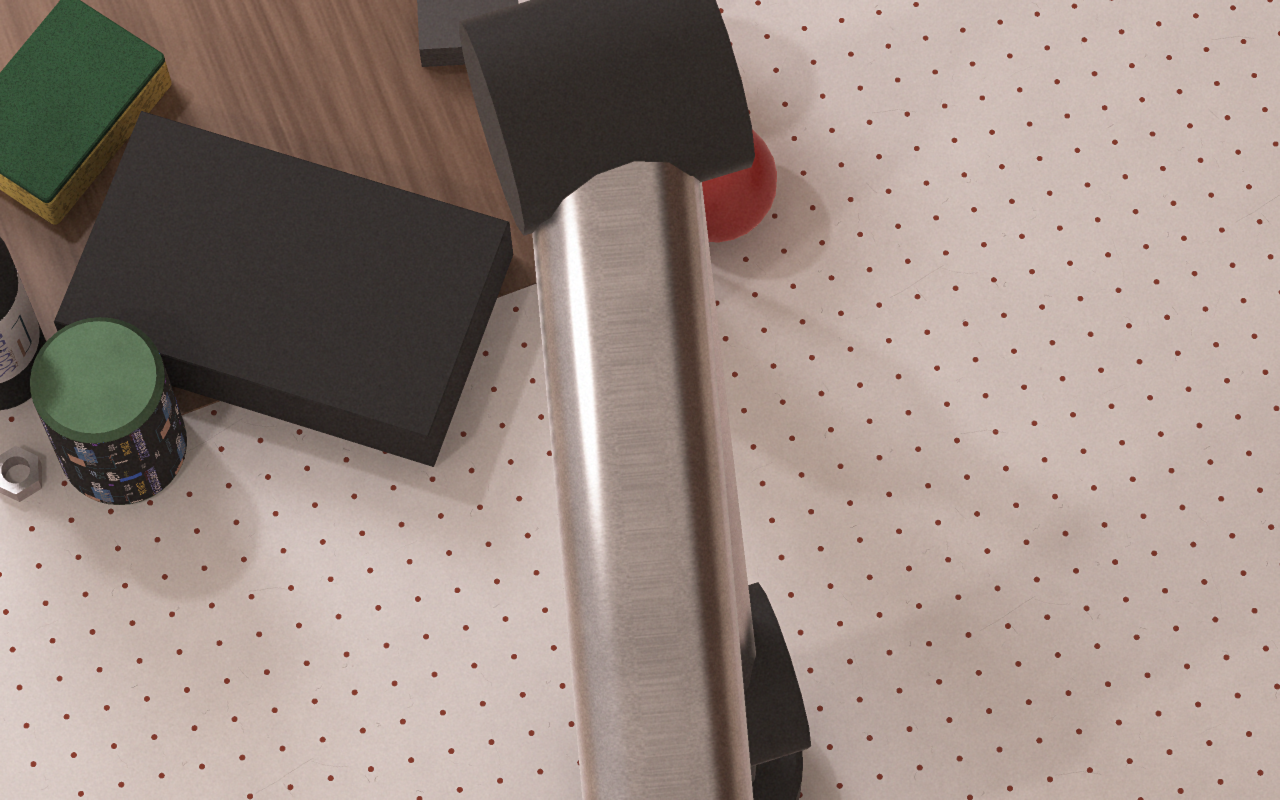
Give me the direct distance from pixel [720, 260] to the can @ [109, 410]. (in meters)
0.38 m
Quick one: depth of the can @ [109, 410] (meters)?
2.21 m
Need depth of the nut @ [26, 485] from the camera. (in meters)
2.30 m
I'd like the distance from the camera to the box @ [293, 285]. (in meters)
2.30 m
